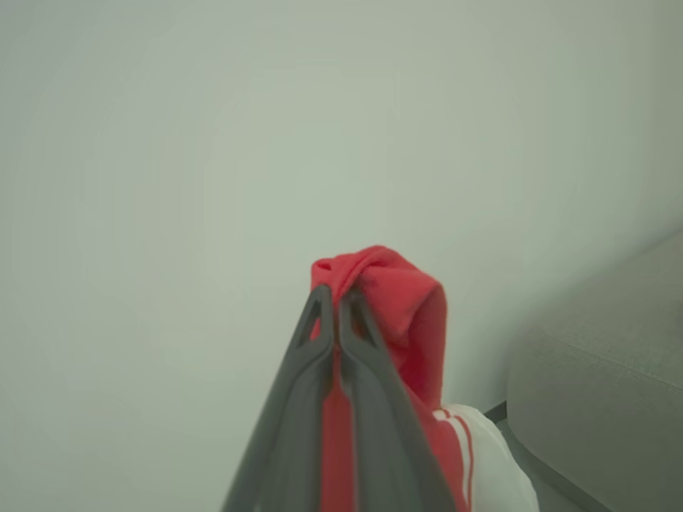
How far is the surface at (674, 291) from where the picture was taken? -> Around 51.8 cm.
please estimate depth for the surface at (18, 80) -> Around 29.2 cm.
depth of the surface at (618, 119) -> Around 70.1 cm.
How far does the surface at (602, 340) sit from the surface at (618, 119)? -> Around 49.9 cm.
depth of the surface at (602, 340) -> Around 47.8 cm.
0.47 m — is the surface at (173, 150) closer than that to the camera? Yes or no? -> Yes.
